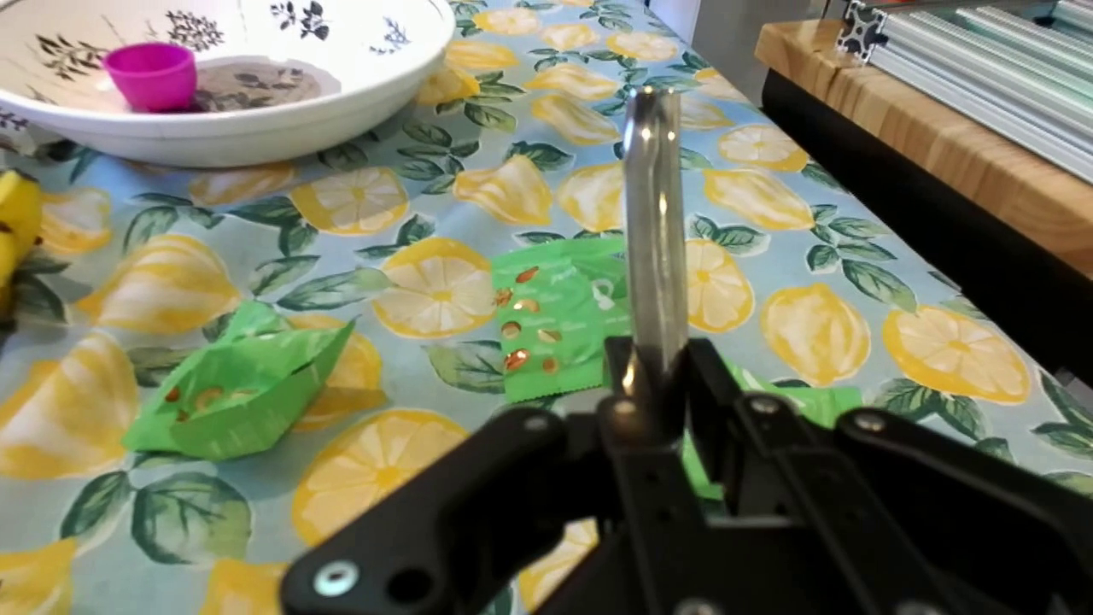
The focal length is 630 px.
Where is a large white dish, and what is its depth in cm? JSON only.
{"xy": [312, 65], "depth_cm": 55.1}
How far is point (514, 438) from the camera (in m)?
0.12
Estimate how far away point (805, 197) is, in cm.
46.9
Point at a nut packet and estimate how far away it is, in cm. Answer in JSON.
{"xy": [559, 278], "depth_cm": 34.4}
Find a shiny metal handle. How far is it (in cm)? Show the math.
Position in the image: (651, 135)
Opposite edges: (649, 87), (660, 401)
Size in pixels = sqrt((660 - 649)^2 + (401 - 87)^2) = 314 px
True size: about 8.0 cm
Depth = focal length * true size / size in pixels = 630 * 8.0 / 314 = 16.1 cm
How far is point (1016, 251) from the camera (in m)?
0.41
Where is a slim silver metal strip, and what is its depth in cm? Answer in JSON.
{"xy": [901, 67], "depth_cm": 48.4}
